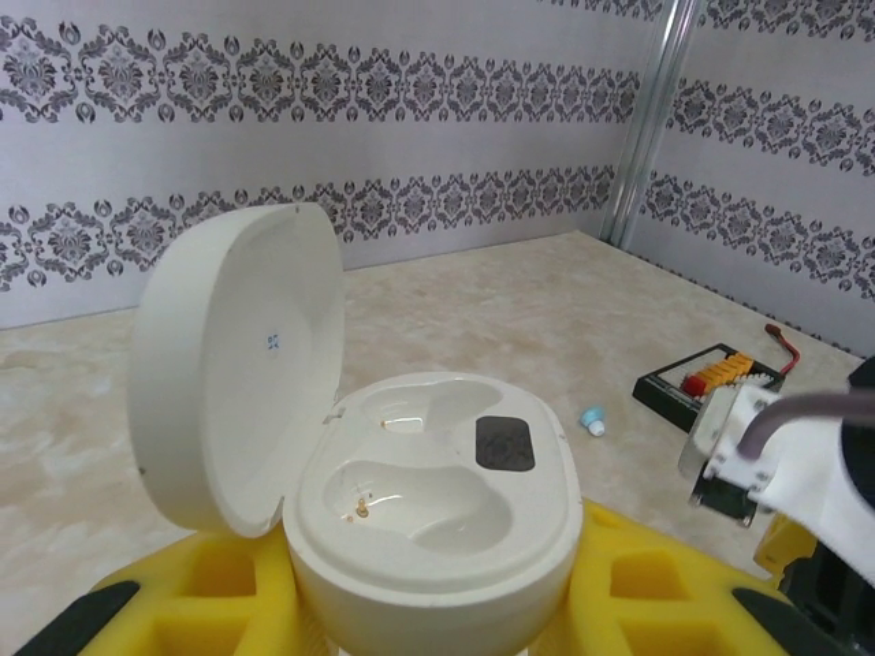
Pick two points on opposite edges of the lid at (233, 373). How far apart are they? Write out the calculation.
Actual size ≈ 3.9 cm
Edge pixels: (211, 530), (257, 206)
Size in pixels = √((257 − 211)² + (530 − 206)²) = 327 px
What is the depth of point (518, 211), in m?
0.764
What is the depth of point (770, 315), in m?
0.737
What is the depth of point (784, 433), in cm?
20.7
